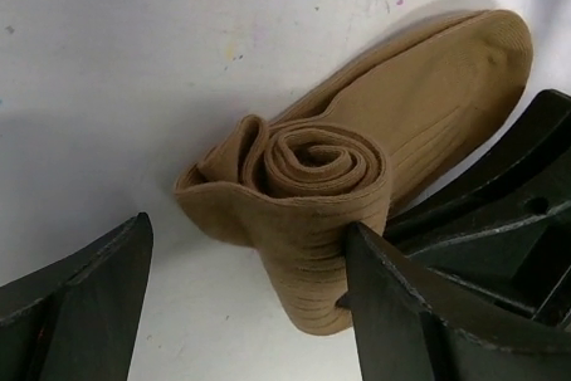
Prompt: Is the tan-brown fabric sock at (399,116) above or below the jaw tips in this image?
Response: The tan-brown fabric sock at (399,116) appears above the jaw tips in the image.

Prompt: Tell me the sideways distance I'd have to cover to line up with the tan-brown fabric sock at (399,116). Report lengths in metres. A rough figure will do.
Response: It comes to 0.06 m to the right.

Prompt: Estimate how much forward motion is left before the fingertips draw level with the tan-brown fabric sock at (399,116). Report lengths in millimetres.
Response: Estimated 61 mm.

